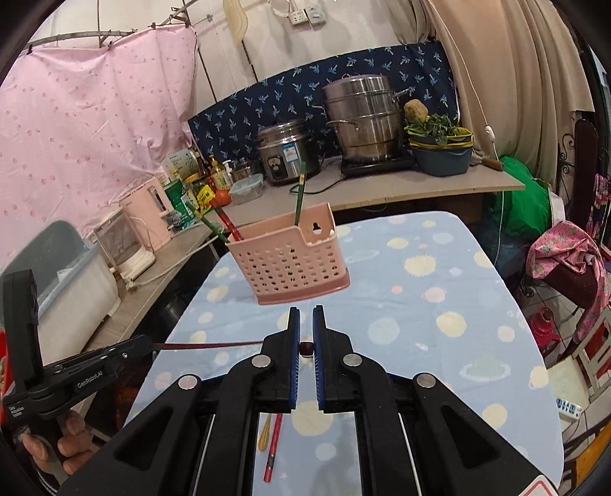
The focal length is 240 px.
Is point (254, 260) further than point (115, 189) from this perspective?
No

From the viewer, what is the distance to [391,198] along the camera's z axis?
624 millimetres

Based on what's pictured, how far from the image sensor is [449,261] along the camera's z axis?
1.274 ft

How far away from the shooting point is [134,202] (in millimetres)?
663

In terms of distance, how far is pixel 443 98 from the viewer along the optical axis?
0.749 metres

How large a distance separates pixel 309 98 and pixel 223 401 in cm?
122.5

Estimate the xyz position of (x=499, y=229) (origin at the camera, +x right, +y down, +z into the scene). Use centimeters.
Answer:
(75.5, -10.8, 69.9)

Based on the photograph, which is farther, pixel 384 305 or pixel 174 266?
pixel 174 266

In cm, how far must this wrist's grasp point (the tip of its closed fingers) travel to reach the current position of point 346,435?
19.8

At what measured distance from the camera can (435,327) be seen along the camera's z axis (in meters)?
0.294

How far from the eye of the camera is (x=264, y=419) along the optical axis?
25.8 centimetres

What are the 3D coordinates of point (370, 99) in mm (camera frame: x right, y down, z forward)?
(209, -521, 637)

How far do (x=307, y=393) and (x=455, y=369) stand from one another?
0.649ft

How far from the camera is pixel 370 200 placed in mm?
639

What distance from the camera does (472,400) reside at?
18.8 centimetres

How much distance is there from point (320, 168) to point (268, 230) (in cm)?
76.3

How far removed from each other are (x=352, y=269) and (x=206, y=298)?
35.4 cm

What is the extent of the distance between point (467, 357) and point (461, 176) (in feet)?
2.058

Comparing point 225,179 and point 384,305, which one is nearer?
point 384,305

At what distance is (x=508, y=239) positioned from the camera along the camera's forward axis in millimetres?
690

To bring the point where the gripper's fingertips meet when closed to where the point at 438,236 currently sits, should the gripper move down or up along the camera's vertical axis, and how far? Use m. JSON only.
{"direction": "up", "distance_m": 0.081}

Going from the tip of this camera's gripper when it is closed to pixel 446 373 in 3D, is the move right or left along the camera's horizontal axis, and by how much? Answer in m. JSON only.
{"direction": "right", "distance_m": 0.174}

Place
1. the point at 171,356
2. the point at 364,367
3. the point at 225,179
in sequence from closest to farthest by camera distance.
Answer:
the point at 364,367 → the point at 171,356 → the point at 225,179

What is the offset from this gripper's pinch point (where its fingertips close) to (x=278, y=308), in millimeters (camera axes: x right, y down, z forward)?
(-56, 62, 309)

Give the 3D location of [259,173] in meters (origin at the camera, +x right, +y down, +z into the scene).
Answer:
(-0.245, -0.425, 1.142)

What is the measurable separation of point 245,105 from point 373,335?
4.032 ft

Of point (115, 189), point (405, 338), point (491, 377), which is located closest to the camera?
point (491, 377)
